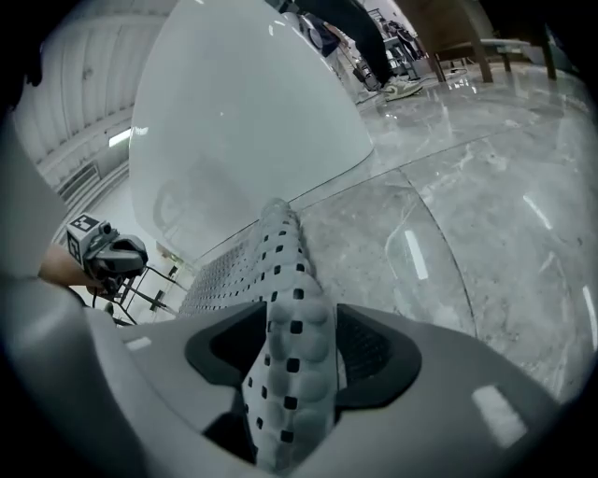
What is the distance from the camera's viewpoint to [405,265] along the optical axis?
103mm

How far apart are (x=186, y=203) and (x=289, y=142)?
1.527 feet

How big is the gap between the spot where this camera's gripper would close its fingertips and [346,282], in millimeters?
56

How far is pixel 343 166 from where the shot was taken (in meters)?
0.278

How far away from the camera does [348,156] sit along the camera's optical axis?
0.263 m

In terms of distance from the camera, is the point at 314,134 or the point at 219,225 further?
the point at 219,225

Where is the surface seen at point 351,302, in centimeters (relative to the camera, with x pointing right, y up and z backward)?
(4.4, -6.0, -11.4)

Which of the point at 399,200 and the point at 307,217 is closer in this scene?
the point at 399,200

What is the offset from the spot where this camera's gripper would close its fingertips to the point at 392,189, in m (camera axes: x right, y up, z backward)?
(0.130, 0.115, -0.061)

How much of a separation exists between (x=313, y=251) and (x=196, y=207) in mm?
515

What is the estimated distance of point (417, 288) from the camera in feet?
0.285

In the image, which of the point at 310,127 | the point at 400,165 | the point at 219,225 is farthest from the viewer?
the point at 219,225

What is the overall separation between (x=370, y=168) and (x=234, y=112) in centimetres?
30.0

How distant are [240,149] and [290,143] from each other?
0.399ft

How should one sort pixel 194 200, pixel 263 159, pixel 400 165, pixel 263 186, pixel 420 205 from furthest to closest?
pixel 194 200
pixel 263 186
pixel 263 159
pixel 400 165
pixel 420 205

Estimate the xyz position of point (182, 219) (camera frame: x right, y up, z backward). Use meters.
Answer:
(-0.553, 0.072, -0.537)

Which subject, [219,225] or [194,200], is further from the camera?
[219,225]

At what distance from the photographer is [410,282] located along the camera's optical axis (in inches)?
3.65

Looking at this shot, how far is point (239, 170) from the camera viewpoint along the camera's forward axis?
328 mm

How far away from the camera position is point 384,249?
0.414 feet

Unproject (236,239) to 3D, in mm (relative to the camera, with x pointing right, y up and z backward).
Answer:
(-235, -15, -482)

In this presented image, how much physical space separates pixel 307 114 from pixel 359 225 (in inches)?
9.06

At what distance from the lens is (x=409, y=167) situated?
171 mm

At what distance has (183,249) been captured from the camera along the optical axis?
0.806 m

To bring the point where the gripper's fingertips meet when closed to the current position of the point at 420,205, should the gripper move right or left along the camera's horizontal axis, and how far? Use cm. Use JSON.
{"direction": "right", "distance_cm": 13.6}

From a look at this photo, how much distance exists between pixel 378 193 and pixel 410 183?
0.149 feet
